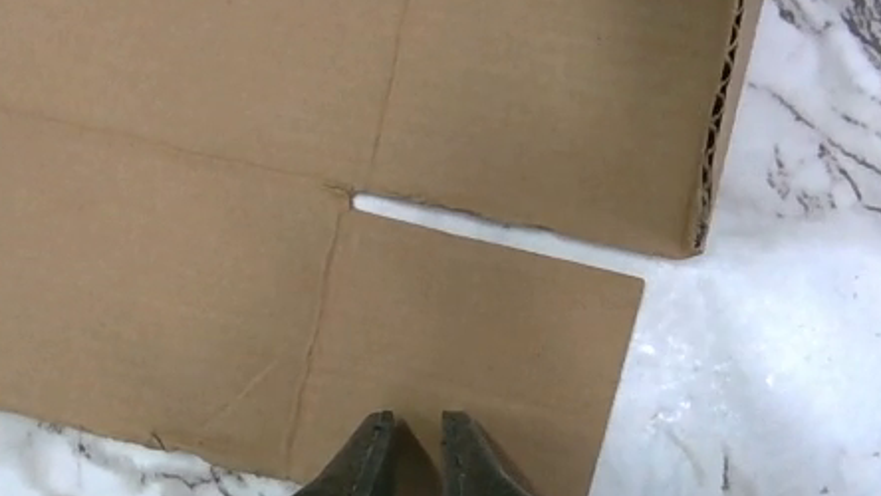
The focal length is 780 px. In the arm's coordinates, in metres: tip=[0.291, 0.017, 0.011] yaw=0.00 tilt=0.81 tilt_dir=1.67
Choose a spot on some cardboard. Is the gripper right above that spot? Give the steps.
Cardboard: at (114, 76)
Where the gripper would land: (425, 426)
Error right in the image ≈ -0.062 m
Error up in the image ≈ 0.071 m
Image right, in the arm's axes = (cos(yaw), sin(yaw)) = (cos(0.00), sin(0.00)) = (1.000, 0.000)
Image up, in the arm's axes = (-sin(yaw), cos(yaw)) = (0.000, 1.000)
Move = error right × image right + error up × image up = -0.062 × (1.000, 0.000) + 0.071 × (0.000, 1.000) = (-0.062, 0.071) m
New position = tip + move = (0.291, 0.017) + (-0.062, 0.071) = (0.229, 0.088) m
Distance to move = √((-0.062)² + 0.071²) = 0.094 m
Lined up (within 0.02 m)? 0.094 ≥ 0.02, so no
